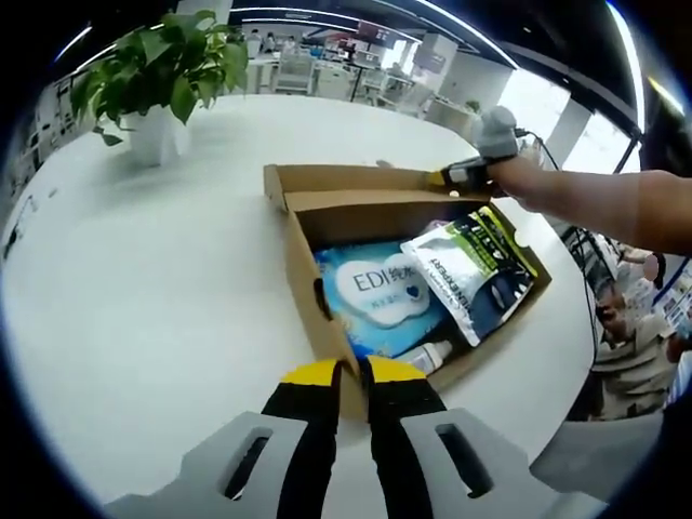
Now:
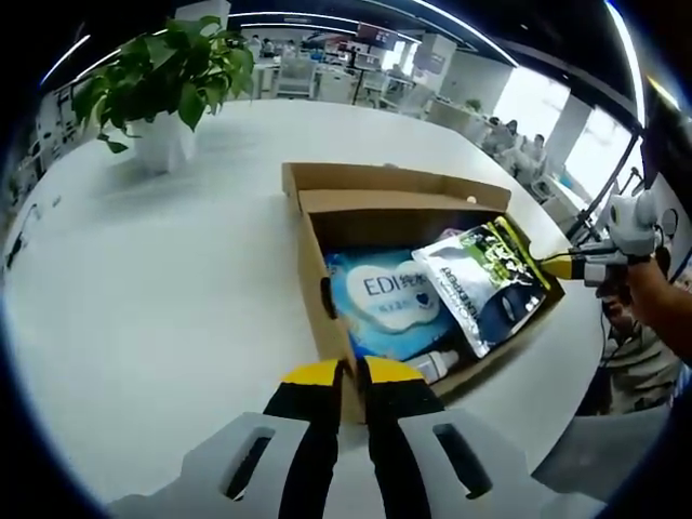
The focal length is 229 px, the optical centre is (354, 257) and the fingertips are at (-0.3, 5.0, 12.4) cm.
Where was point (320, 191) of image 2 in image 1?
[306, 192]
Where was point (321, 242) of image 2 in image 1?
[310, 241]
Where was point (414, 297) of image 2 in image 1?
[405, 290]
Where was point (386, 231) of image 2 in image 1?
[374, 225]
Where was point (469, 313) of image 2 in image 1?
[460, 303]
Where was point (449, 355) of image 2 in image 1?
[442, 345]
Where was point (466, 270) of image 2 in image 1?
[455, 261]
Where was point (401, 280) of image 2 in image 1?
[390, 274]
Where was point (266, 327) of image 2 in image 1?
[258, 324]
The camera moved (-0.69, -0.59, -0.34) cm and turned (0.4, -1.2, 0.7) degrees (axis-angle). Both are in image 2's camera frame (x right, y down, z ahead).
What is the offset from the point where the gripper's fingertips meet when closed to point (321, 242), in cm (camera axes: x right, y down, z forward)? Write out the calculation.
Same point in image 1: (310, 241)
Lens distortion: small
Without the rotation = (310, 241) rotated by (-0.4, 1.2, -0.7) degrees = (315, 243)
Shift in x = 315 - 321 = -6 px, too small to triangulate
Estimated depth ≈ 20.6 cm
Right of the camera = (x - centre x) · depth / focal length = (321 - 354) · 20.6 / 229 = -3.0 cm
Down from the camera = (y - centre y) · depth / focal length = (242 - 257) · 20.6 / 229 = -1.3 cm
From the fingertips = (right, down, depth) - fingertips = (-3.0, -1.3, 20.6) - (-0.3, 5.0, 12.4) = (-2.7, -6.3, 8.2) cm
Between the fingers? no
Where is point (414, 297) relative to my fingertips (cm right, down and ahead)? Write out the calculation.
Same point in image 1: (405, 290)
Lens distortion: small
Without the rotation = (405, 290) rotated by (-0.4, 1.2, -0.7) degrees = (411, 291)
Shift in y = 291 - 297 = -6 px, too small to triangulate
Estimated depth ≈ 21.8 cm
Right of the camera ≈ 6.0 cm
Down from the camera ≈ 4.0 cm
From the fingertips = (right, down, depth) - fingertips = (6.0, 4.0, 21.8) - (-0.3, 5.0, 12.4) = (6.3, -1.0, 9.4) cm
Between the fingers? no
